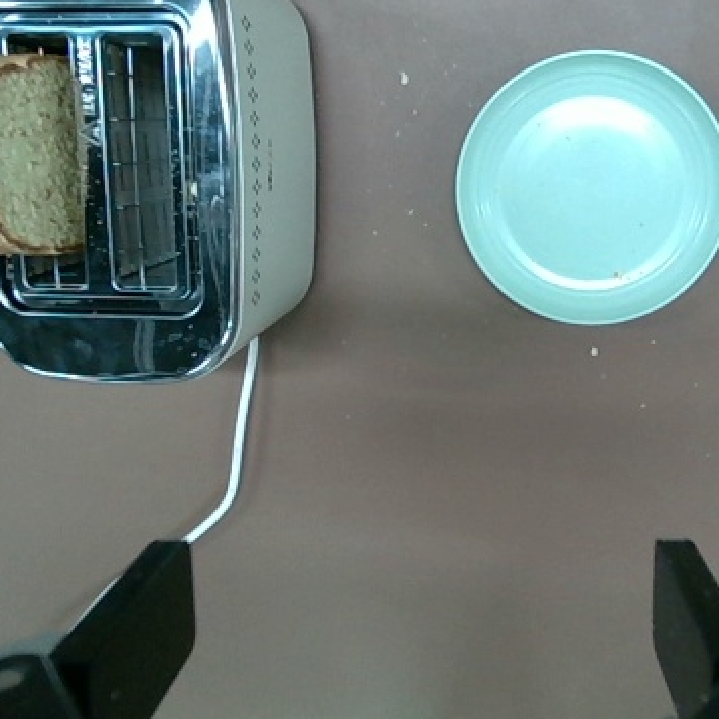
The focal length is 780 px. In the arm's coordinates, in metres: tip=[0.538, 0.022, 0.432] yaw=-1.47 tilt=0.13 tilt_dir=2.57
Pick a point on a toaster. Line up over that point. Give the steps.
Toaster: pixel (190, 59)
Where the gripper would land: (508, 234)
Gap right in the image ~ -0.159 m
Gap up in the image ~ 0.123 m
Image right, in the arm's axes = (cos(yaw), sin(yaw)) = (cos(-1.47), sin(-1.47)) = (0.101, -0.995)
Image up, in the arm's axes = (-sin(yaw), cos(yaw)) = (0.995, 0.101)
Move = gap right * image right + gap up * image up = -0.159 * (0.101, -0.995) + 0.123 * (0.995, 0.101) = (0.106, 0.171) m
New position = tip + move = (0.538, 0.022) + (0.106, 0.171) = (0.644, 0.193) m
Length of the move = sqrt(0.106**2 + 0.171**2) = 0.201 m
Lined up already (within 0.02 m)? 0.201 >= 0.02, so no
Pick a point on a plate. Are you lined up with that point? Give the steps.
Plate: pixel (597, 170)
Where the gripper would land: (508, 234)
Gap right in the image ~ 0.066 m
Gap up in the image ~ 0.047 m
Image right, in the arm's axes = (cos(yaw), sin(yaw)) = (cos(-1.47), sin(-1.47)) = (0.101, -0.995)
Image up, in the arm's axes = (-sin(yaw), cos(yaw)) = (0.995, 0.101)
Move = gap right * image right + gap up * image up = 0.066 * (0.101, -0.995) + 0.047 * (0.995, 0.101) = (0.053, -0.061) m
New position = tip + move = (0.538, 0.022) + (0.053, -0.061) = (0.591, -0.039) m
Length of the move = sqrt(0.053**2 + (-0.061)**2) = 0.081 m
Lined up (within 0.02 m)? 0.081 >= 0.02, so no
